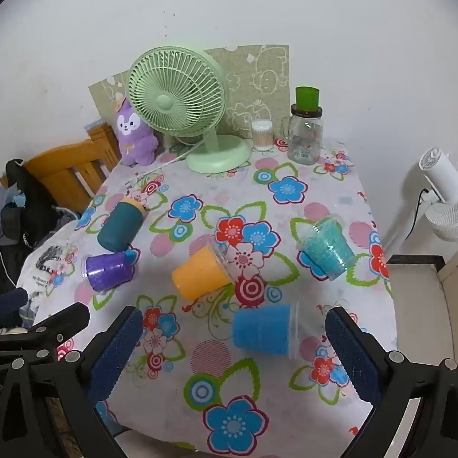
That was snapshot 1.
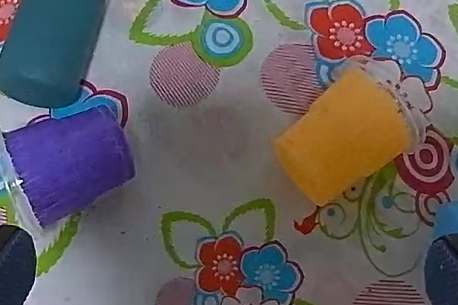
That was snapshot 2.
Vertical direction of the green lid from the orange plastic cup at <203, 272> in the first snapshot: up
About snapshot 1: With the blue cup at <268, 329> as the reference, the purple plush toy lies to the left in the picture.
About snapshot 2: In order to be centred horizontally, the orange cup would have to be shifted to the left.
